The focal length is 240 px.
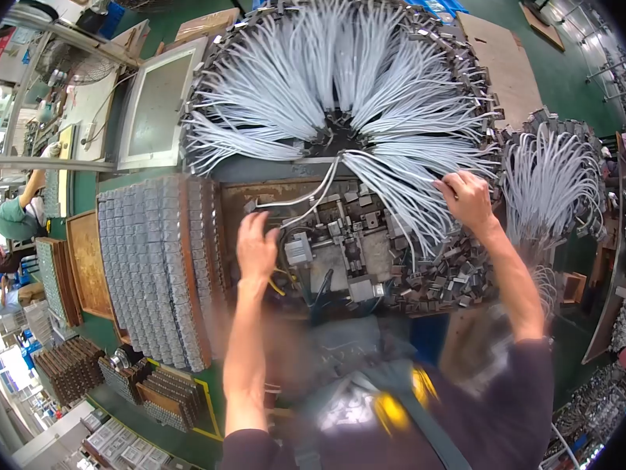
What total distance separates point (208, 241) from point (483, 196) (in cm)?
61.2

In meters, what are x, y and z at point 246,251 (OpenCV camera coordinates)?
(-0.126, 0.031, 0.444)

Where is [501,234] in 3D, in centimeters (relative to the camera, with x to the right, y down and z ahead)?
(34.4, 0.0, 34.1)

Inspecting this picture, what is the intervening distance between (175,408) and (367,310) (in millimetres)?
1925

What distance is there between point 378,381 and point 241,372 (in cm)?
22.9

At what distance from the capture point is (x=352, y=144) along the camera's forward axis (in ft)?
2.205

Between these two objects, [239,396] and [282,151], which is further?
[282,151]

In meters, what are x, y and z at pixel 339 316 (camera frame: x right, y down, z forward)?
(0.074, 0.224, 0.639)

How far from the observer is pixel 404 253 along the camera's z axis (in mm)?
565

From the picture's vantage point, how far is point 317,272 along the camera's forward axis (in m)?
0.587

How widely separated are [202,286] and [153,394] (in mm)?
1840

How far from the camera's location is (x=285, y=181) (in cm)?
61.7

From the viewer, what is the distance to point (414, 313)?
630mm

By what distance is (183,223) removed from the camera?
1.604 ft

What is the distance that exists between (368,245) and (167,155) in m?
0.715

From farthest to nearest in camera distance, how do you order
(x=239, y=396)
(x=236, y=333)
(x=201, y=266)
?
(x=201, y=266), (x=236, y=333), (x=239, y=396)

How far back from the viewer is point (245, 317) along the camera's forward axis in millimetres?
397

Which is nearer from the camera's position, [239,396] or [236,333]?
[239,396]

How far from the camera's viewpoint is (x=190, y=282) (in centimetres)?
50.1

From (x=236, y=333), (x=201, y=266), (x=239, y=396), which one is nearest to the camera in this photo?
(x=239, y=396)

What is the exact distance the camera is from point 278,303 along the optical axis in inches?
26.08

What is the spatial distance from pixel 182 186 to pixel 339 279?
43.7 centimetres

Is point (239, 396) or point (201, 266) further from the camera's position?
point (201, 266)
